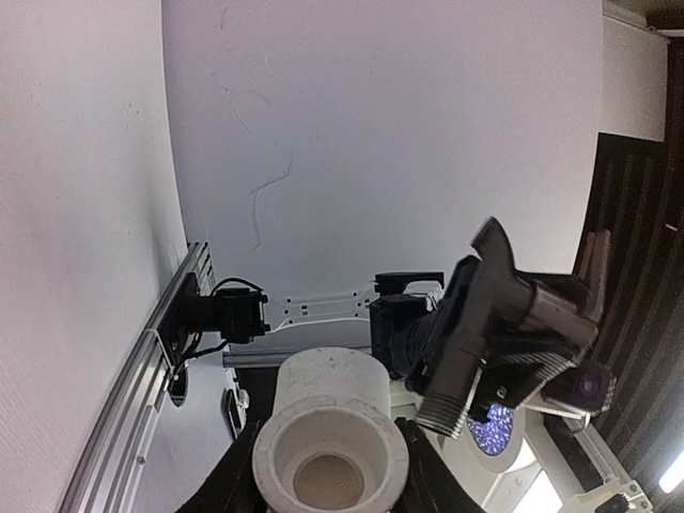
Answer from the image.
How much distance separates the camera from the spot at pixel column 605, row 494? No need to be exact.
37 cm
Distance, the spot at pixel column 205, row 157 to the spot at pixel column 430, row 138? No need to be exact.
44 cm
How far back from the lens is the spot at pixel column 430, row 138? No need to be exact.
68 cm
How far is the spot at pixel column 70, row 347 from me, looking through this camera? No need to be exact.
28 cm
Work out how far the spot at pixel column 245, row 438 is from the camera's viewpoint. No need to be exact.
8 cm
